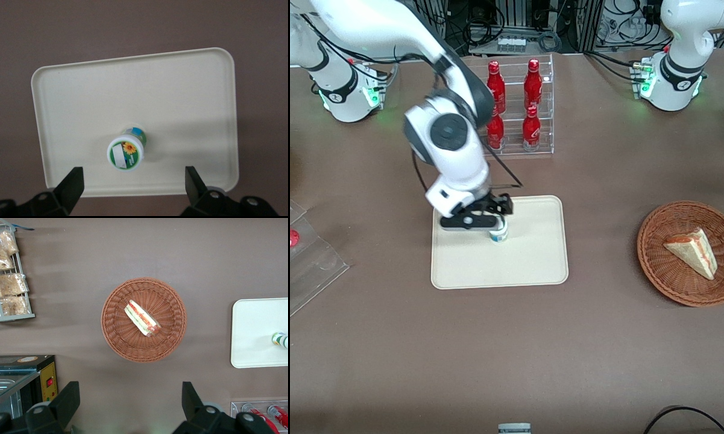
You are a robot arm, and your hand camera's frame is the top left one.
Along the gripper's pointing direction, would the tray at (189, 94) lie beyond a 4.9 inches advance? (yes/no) yes
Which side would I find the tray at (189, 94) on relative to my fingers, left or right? Right, as far as I can tell.
